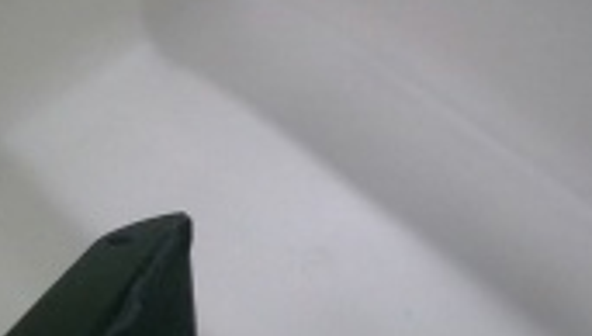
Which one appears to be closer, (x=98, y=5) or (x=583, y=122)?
(x=583, y=122)

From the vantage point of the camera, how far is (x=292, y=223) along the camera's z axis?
258 millimetres

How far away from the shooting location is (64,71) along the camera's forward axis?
28.2cm

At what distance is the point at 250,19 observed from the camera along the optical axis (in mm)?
308

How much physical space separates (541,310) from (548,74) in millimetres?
77

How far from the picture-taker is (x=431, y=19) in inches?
10.56

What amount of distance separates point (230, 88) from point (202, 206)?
0.166 ft

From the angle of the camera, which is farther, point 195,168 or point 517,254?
point 195,168

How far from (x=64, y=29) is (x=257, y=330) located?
126 millimetres

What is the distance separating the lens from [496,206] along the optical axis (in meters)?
0.253

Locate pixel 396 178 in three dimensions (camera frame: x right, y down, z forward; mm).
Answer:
(36, 4, 264)

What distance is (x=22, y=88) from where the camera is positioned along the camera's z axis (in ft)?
0.900

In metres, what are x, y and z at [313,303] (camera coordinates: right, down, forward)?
(0.006, 0.044, 0.242)

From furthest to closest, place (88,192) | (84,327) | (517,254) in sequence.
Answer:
(88,192)
(517,254)
(84,327)

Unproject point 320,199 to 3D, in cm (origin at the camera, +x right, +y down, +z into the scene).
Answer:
(0.9, 1.1, 26.2)

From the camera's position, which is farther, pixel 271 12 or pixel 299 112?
pixel 271 12

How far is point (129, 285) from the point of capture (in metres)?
0.080

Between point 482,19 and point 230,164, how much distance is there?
3.99 inches

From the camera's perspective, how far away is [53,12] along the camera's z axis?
0.882 ft

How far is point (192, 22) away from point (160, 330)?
234 mm

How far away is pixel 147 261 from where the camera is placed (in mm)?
84

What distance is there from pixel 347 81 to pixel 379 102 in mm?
15

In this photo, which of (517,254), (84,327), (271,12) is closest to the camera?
(84,327)
